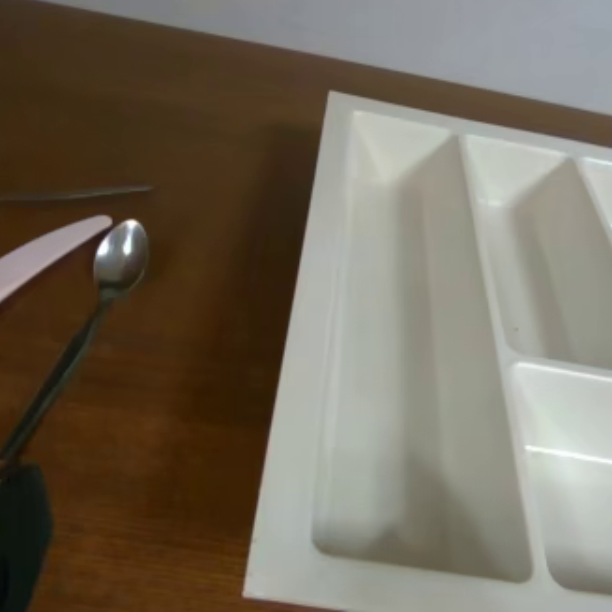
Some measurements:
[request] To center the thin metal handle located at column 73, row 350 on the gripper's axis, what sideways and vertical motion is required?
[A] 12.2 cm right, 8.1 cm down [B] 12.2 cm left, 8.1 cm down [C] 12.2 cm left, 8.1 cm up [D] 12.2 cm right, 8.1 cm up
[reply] [B]
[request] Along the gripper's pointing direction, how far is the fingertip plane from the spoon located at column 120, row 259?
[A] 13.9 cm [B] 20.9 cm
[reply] [B]
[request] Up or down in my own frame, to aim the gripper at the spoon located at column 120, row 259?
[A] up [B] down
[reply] [B]
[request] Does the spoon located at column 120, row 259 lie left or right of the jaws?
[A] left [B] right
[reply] [A]
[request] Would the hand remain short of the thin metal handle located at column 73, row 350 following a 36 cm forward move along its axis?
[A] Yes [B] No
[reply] [B]
